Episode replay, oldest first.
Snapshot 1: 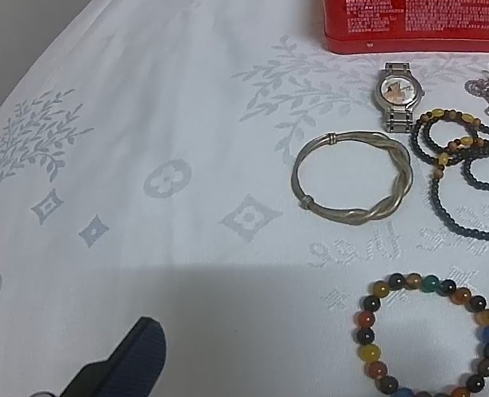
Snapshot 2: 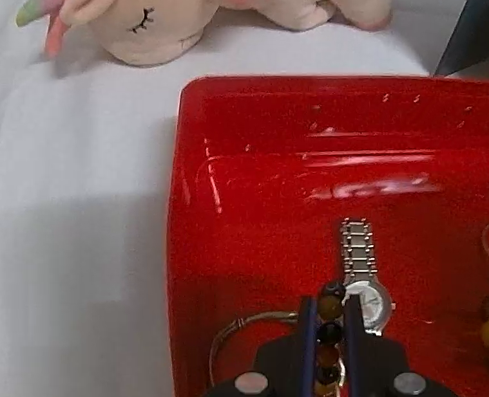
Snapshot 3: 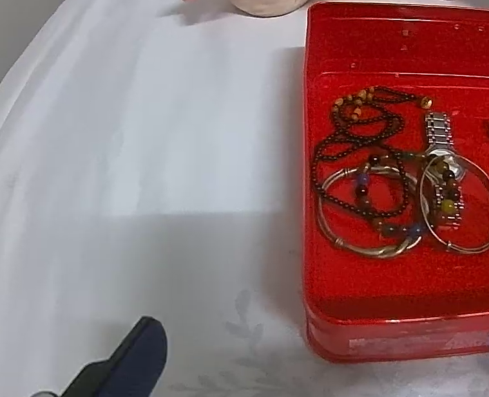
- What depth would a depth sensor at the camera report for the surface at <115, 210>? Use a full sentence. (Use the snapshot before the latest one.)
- The camera is separated from the surface at <115, 210> by 23.4 centimeters.
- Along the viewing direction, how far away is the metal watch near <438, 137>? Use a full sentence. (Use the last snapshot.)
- The image puts the metal watch near <438, 137> at a depth of 24.1 centimeters.
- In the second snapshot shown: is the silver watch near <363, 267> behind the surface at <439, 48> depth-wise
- no
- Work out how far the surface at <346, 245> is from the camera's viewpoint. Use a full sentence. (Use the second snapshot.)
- From the lens, the surface at <346, 245> is about 20.7 centimeters away.
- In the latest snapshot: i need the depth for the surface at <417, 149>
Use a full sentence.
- The distance between the lens and the surface at <417, 149> is 24.7 centimeters.
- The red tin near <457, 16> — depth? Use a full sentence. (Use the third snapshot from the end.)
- Along the camera's viewing axis, the red tin near <457, 16> is 24.3 centimeters out.
